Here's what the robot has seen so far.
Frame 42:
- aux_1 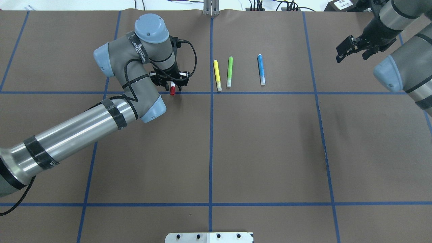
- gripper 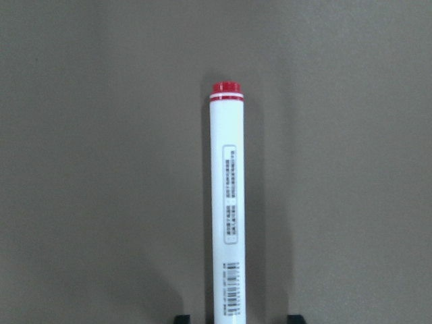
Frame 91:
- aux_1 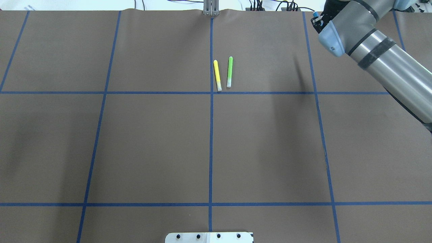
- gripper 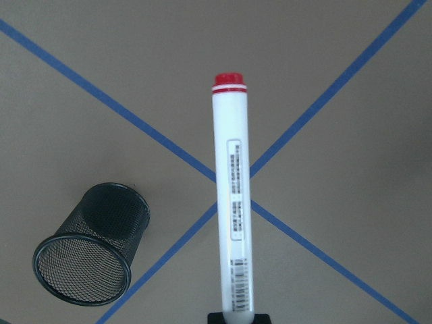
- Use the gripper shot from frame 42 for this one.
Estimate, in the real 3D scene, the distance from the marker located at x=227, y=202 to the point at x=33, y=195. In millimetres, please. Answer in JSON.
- {"result_mm": 94}
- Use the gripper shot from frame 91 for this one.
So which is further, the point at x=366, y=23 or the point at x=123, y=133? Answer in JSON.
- {"result": "point at x=123, y=133"}
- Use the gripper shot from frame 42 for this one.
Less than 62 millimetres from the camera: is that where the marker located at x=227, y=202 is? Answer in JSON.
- {"result": false}
